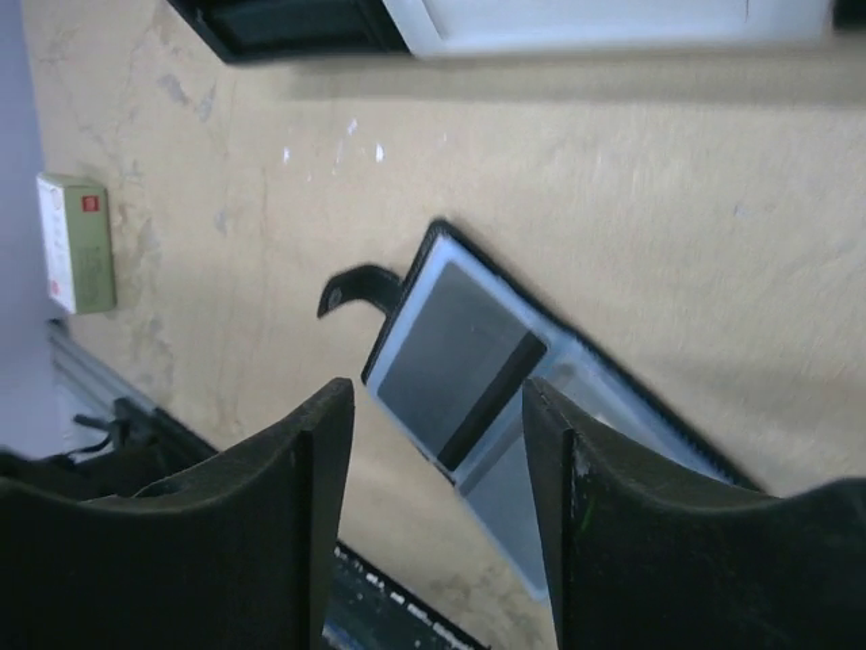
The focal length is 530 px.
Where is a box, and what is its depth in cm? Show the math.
Pixel: (75, 243)
Edge pixels: (70, 176), (85, 313)
Span in pixels = sqrt((85 - 70)**2 + (313 - 176)**2) = 138 px
Real span ~ 11.7 cm
Distance = focal length * real span / span in pixels = 530 * 11.7 / 138 = 44.9 cm
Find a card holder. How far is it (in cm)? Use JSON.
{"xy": [474, 367], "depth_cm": 21.9}
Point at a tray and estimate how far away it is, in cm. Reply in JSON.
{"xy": [541, 20], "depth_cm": 14.7}
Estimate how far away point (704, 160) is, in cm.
16.1
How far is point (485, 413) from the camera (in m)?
0.221
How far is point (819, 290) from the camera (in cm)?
14.9
